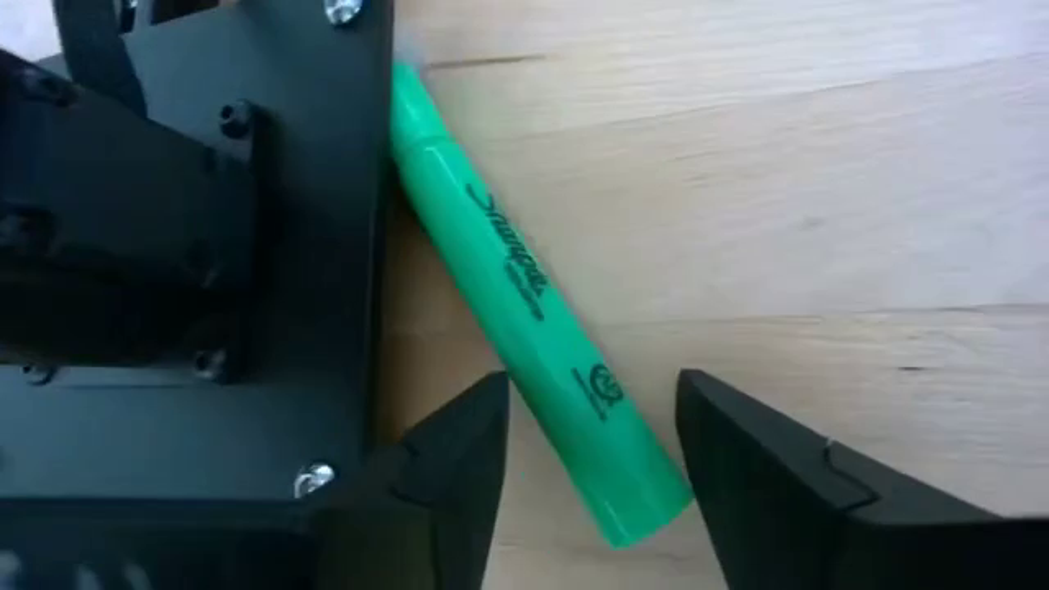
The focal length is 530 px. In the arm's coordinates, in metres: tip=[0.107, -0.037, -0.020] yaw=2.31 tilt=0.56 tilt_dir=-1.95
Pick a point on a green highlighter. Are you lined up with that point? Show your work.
Green highlighter: at (533, 320)
Going straight down, the gripper lands at: (578, 392)
Gap right in the picture ≈ -0.008 m
Gap up in the picture ≈ 0.014 m
Picture right, in the arm's axes = (cos(yaw), sin(yaw)) = (cos(2.31), sin(2.31)) = (-0.674, 0.739)
Picture up, in the arm's axes = (-sin(yaw), cos(yaw)) = (-0.739, -0.674)
Move = gap right * picture right + gap up * picture up = -0.008 * (-0.674, 0.739) + 0.014 * (-0.739, -0.674) = (-0.005, -0.015) m
Target = tip + move = (0.107, -0.037) + (-0.005, -0.015) = (0.102, -0.052) m
Distance to move = sqrt((-0.005)^2 + (-0.015)^2) = 0.016 m
Lined up (within 0.02 m)? 0.016 < 0.02, so yes
